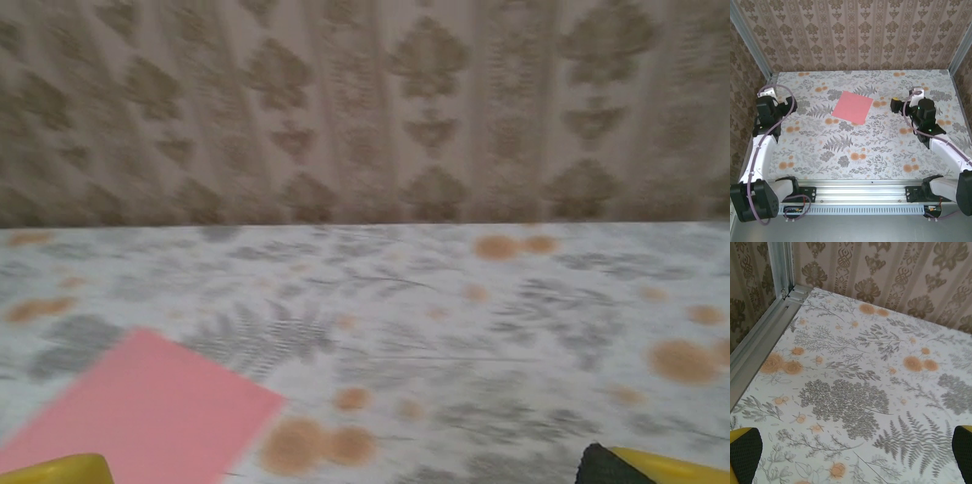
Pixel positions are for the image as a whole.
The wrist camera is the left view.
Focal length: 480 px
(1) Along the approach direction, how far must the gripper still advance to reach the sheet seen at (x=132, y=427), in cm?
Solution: 22.7
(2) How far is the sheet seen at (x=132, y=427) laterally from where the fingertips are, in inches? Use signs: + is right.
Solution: -6.6
